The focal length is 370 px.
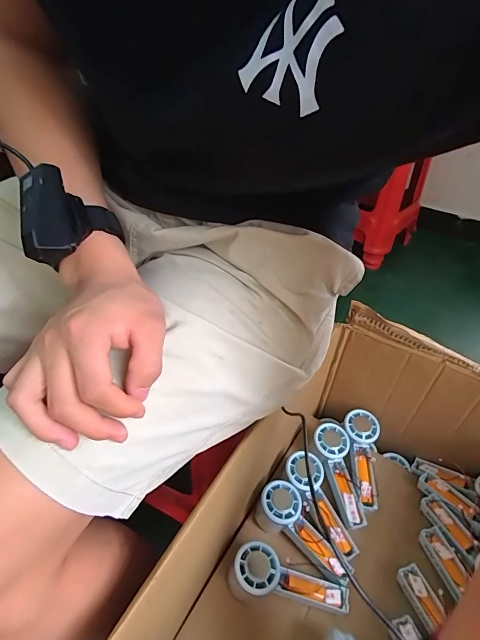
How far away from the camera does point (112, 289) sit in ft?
0.902

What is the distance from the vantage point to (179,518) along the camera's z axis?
2.028 feet

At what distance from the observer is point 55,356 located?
247mm

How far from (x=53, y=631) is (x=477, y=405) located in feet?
1.830

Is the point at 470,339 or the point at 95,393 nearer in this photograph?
the point at 95,393

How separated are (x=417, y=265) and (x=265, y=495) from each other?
1.731 meters

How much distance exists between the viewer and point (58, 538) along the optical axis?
10.93 inches

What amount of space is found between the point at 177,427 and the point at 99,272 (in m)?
0.142

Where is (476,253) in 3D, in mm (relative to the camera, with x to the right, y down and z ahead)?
(1132, -319, 1788)

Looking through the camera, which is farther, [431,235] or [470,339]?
[431,235]

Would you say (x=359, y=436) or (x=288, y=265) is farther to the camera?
(x=359, y=436)

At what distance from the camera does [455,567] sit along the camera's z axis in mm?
498

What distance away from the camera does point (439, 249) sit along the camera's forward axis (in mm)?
1885

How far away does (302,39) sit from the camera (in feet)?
0.551

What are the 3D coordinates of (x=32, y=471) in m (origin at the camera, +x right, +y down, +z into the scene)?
(-0.139, 0.102, 0.251)

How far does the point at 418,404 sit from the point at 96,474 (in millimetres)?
500

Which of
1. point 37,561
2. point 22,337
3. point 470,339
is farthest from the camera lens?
point 470,339

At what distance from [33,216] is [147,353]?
4.99 inches

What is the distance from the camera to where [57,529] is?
10.79 inches

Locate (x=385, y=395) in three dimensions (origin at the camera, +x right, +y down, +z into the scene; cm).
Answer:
(23.7, 12.4, 61.1)

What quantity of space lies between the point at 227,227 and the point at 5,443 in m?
0.236

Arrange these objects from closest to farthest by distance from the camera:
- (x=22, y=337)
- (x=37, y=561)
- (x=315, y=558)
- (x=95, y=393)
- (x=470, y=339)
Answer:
1. (x=95, y=393)
2. (x=37, y=561)
3. (x=22, y=337)
4. (x=315, y=558)
5. (x=470, y=339)

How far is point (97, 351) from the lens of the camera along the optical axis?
0.804 ft
